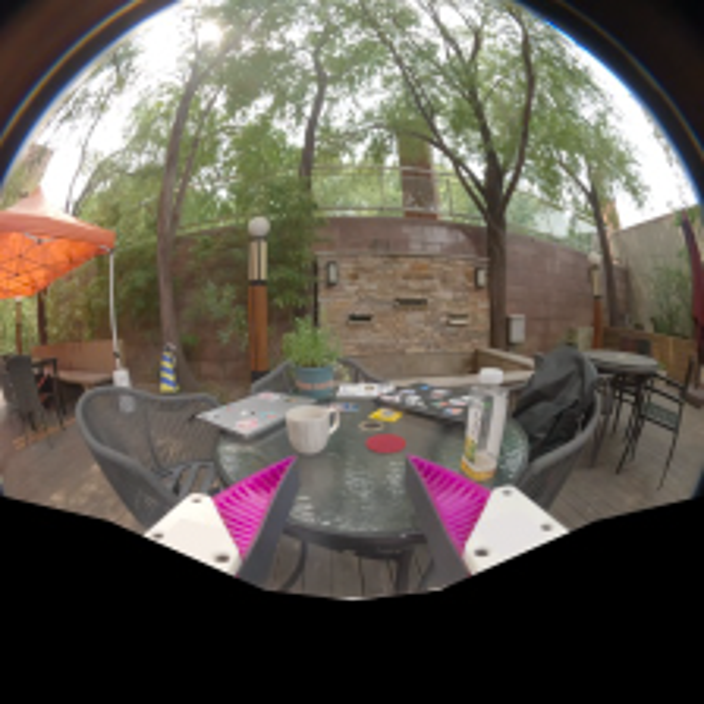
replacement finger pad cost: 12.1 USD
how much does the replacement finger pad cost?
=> The replacement finger pad costs 12.1 USD.
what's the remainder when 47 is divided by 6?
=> The remainder is 5.
Farther one, the point at [344, 187] or the cup near [309, 425]?
=> The point at [344, 187]
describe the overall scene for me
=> An outdoor patio with a round glass-topped table, woven chairs and a few everyday items on the tabletop. Behind it are trees, a curved wall with a stone panel, and an orange canopy off to the left. Two gripper fingers with magenta ribbed pads reach in from the bottom.
What's the length of the vector from the cup near [309, 425] to the point at [344, 187] in metres?
=> About 3.70 m
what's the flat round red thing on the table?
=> It looks like a red coaster.
Is the point at [539, 297] in front of the point near [363, 473], as seen from the camera? True or false?
=> False
